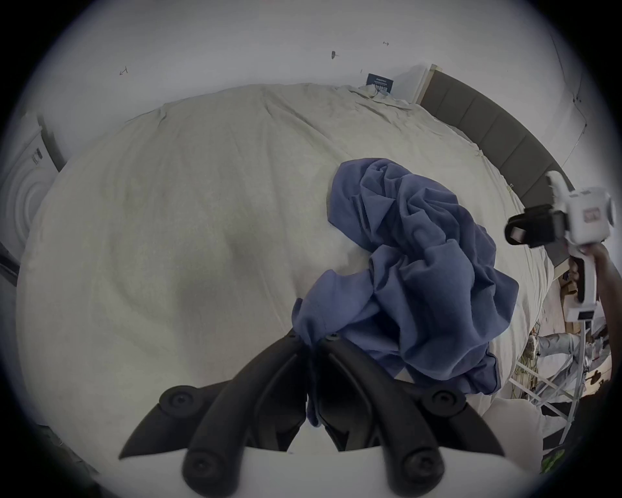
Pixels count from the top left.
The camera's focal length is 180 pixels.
What's the z-distance of pixel 330,163 from the camera?
Answer:
10.6 inches
How far back from the lens is pixel 192,180?
Answer:
8.5 inches
At what distance from the camera does pixel 280,96 appear?
Answer:
17.7 inches
Could you check if pixel 441,254 is closer to the camera than 7.3 inches?
Answer:
Yes
Pixel 258,102 or pixel 409,247: which one is farther away from the camera?
Answer:
Pixel 258,102
